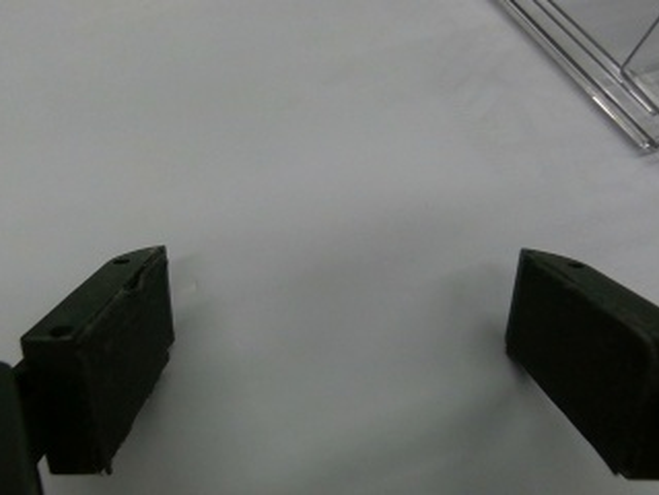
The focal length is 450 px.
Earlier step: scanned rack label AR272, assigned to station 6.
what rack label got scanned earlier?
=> AR272
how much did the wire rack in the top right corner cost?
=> Can't tell from the photo
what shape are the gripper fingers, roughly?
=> Blocky, roughly rectangular
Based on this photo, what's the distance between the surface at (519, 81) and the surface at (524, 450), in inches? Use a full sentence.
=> The distance of the surface at (519, 81) from the surface at (524, 450) is about 4.4in.
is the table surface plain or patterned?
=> Plain, no clear pattern
